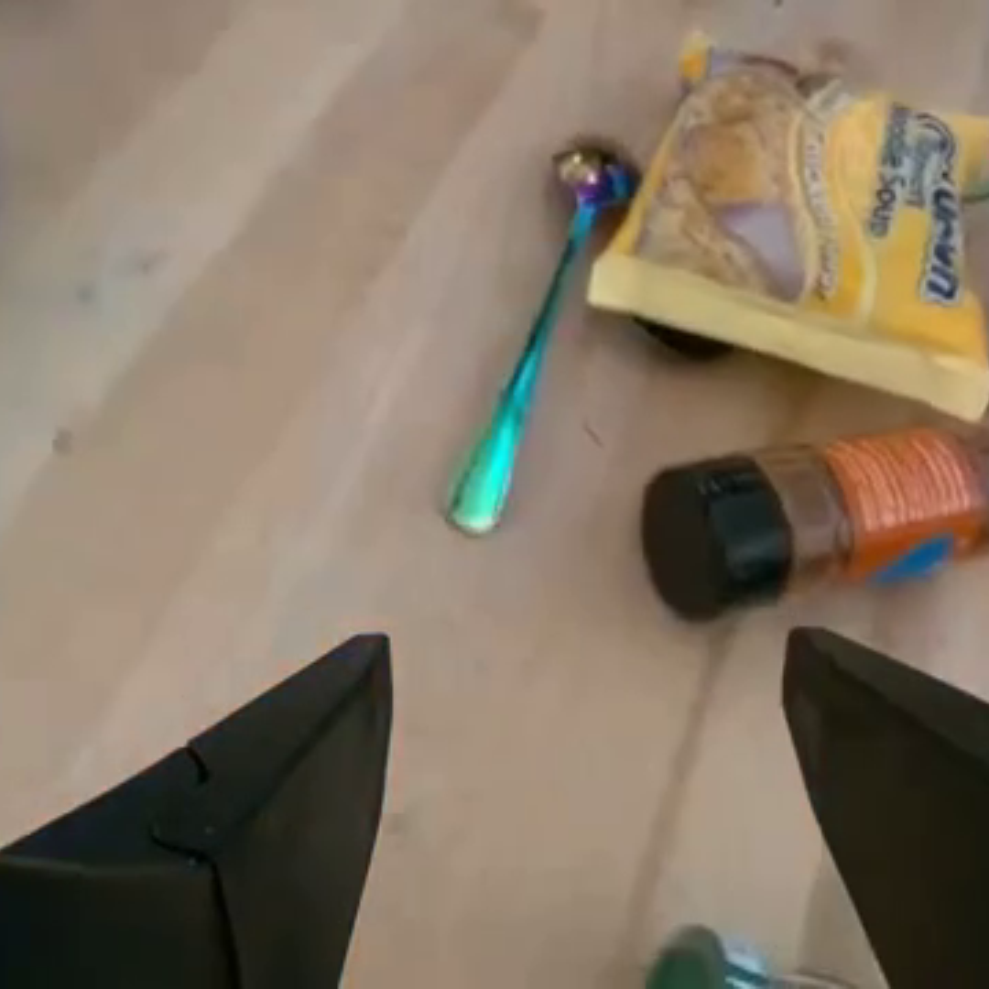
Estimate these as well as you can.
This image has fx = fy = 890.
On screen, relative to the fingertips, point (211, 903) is lower.
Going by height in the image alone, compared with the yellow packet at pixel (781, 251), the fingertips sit lower.
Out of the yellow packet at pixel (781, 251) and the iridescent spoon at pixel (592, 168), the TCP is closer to the yellow packet.
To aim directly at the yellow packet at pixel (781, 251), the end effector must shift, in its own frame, up.
